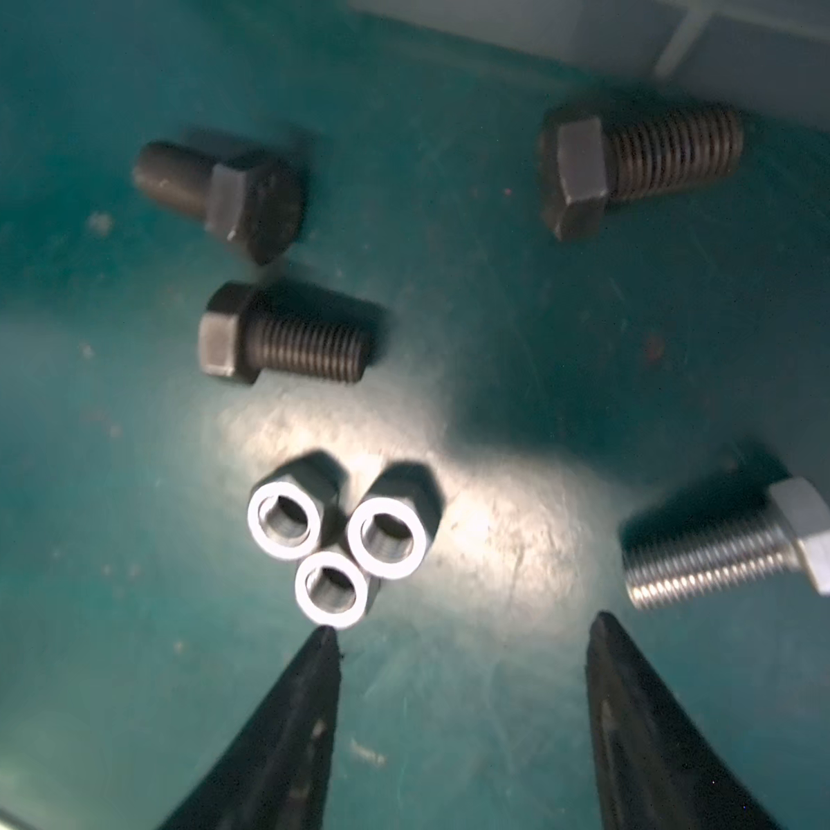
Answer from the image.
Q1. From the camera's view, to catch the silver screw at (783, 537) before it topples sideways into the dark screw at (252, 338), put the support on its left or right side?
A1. left

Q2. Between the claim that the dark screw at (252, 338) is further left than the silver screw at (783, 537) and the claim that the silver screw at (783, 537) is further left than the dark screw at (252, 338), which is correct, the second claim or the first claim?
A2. the first claim

